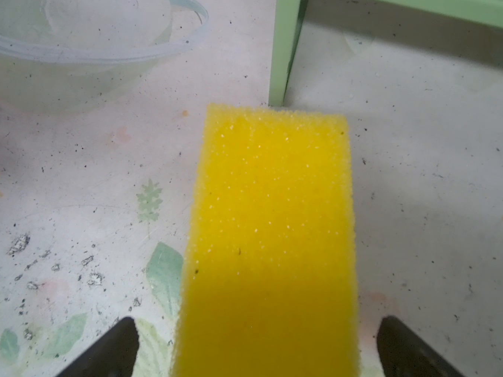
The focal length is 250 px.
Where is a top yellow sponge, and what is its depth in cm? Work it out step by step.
Position in the image: (274, 223)
Edge pixels: (187, 251), (354, 251)
Size in pixels = 354 - 187 = 167 px
Actual size: about 6.6 cm
Distance from the camera = focal length * actual size / size in pixels = 250 * 6.6 / 167 = 9.9 cm
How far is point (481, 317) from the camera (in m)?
0.197
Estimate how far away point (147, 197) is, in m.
0.215
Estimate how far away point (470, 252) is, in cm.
20.9
